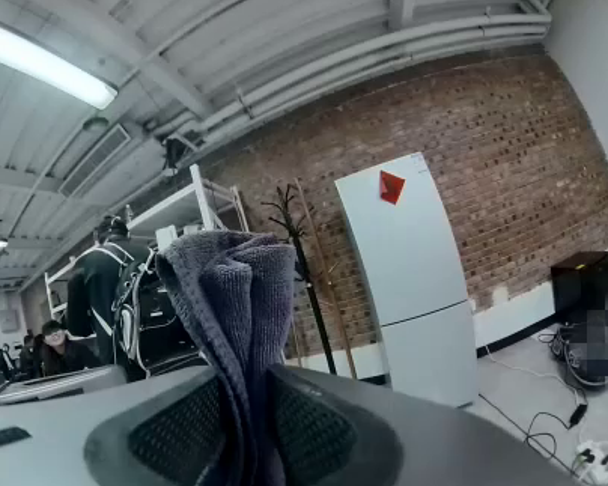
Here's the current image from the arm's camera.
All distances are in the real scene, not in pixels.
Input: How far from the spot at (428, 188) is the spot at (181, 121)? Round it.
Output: 2.0 m
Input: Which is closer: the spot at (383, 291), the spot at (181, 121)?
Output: The spot at (383, 291)
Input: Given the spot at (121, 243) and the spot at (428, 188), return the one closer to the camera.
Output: The spot at (121, 243)
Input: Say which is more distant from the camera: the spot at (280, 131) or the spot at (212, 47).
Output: The spot at (280, 131)
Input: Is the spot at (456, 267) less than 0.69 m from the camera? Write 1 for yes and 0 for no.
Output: 0
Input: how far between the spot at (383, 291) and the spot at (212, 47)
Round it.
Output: 2.1 m
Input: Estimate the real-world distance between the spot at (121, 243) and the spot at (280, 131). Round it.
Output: 1.7 m
